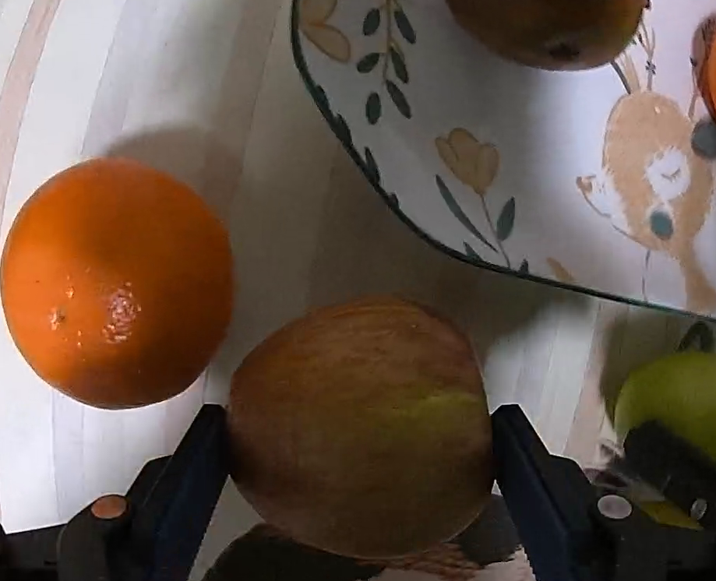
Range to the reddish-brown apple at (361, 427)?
~3.5 inches
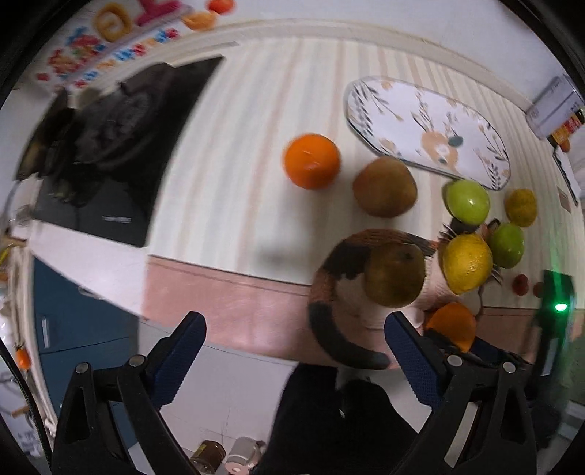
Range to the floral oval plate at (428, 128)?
~8.8 inches
